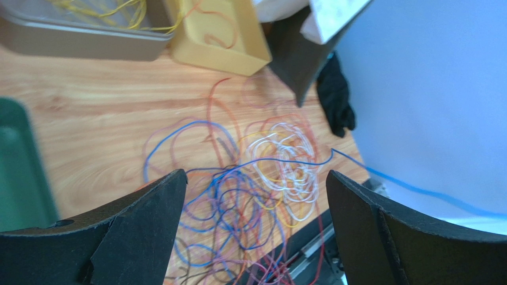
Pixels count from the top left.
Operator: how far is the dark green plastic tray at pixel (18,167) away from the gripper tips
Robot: 25cm
